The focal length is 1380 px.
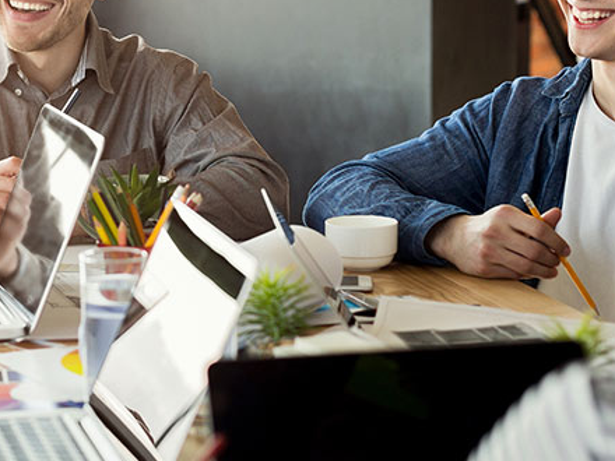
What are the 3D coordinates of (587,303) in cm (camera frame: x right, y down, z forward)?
(42, 11, 211)

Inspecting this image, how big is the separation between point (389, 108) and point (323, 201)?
168 cm

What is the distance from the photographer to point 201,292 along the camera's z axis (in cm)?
136

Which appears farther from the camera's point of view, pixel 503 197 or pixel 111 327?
pixel 503 197

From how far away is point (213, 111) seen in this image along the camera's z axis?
254 cm

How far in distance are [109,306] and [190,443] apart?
8.4 inches

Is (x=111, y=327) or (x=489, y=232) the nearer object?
(x=111, y=327)

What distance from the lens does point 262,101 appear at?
4222mm

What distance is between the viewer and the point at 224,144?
2475mm

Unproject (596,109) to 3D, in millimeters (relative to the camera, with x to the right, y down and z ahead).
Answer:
(488, -205, 2365)

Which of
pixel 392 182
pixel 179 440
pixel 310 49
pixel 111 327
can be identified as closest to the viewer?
pixel 179 440

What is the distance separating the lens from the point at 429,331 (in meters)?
1.77

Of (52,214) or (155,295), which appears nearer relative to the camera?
(155,295)

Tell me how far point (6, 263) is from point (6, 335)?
22 cm

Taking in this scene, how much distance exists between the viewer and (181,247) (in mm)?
1460

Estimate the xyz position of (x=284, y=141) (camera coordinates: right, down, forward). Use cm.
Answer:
(-7, -27, 418)

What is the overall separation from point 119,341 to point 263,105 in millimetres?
2786

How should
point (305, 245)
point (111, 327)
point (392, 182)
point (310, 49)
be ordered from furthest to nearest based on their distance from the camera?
point (310, 49) → point (392, 182) → point (305, 245) → point (111, 327)

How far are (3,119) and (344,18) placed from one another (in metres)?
1.70

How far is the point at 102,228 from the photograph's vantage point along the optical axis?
182cm

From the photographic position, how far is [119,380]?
1.44m

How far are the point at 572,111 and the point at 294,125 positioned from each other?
1858mm

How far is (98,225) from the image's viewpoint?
1814mm
